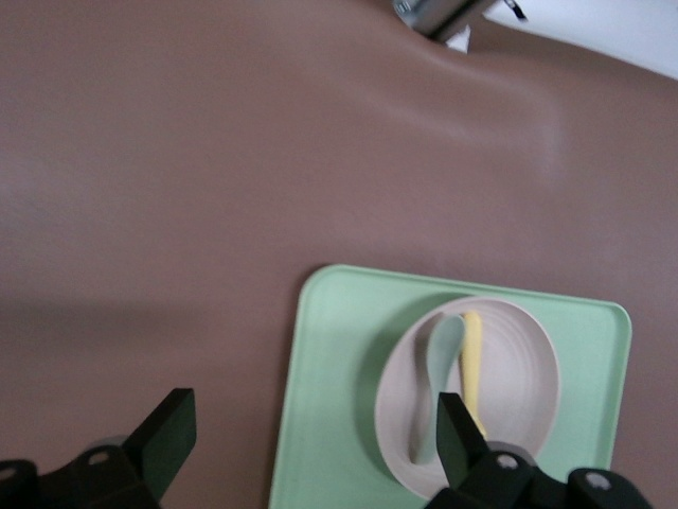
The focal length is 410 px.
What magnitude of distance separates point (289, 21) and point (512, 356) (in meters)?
0.363

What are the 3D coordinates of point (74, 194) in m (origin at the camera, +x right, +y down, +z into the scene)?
(-0.194, -0.047, 0.295)

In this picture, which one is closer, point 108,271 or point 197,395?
point 108,271

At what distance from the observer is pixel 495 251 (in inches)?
15.84

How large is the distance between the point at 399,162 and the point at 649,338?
0.369m

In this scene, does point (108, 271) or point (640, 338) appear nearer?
point (108, 271)

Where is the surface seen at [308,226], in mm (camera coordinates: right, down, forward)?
(-28, -27, 347)

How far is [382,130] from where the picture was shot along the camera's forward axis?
0.361 meters

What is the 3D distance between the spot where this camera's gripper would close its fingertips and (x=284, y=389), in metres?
0.195

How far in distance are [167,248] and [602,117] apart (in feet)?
1.473

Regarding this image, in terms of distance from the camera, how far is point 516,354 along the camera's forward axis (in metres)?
0.401

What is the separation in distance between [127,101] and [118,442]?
0.877ft

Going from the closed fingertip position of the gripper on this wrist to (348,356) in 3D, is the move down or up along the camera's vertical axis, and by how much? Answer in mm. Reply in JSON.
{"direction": "down", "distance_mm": 23}

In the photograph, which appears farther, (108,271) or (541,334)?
(541,334)

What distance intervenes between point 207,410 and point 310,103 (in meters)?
0.266

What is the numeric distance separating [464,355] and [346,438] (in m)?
0.129

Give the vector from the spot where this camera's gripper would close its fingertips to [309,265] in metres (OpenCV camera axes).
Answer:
(-0.017, -0.057, 0.185)

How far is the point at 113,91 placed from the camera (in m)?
0.299

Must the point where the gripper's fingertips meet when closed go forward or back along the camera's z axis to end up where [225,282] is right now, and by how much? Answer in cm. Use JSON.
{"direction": "forward", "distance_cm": 16.5}

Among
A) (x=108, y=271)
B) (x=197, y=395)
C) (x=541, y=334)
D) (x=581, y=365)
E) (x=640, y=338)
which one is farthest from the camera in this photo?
(x=640, y=338)

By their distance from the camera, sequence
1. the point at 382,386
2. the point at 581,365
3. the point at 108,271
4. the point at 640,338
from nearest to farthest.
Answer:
the point at 108,271 < the point at 382,386 < the point at 581,365 < the point at 640,338

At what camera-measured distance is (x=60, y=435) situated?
30.2 cm

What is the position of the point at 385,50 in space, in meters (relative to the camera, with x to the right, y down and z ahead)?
(0.037, -0.182, 0.356)

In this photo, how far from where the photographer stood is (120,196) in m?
0.304

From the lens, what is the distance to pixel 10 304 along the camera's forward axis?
28.8 cm

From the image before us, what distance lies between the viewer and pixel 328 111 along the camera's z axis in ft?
1.134

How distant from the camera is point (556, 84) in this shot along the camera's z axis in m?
0.411
